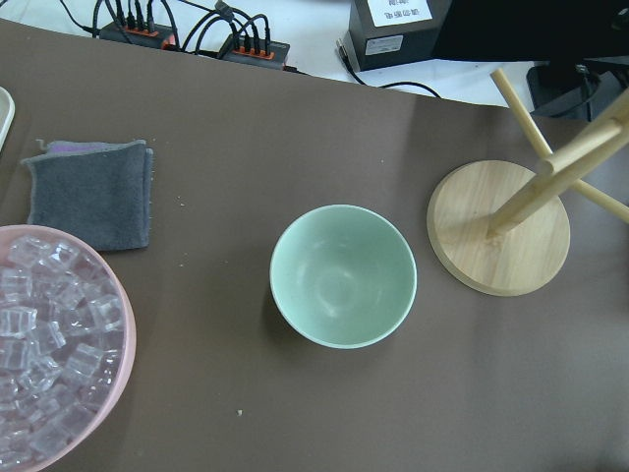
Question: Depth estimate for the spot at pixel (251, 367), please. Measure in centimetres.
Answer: 44.5

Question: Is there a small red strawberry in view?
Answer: no

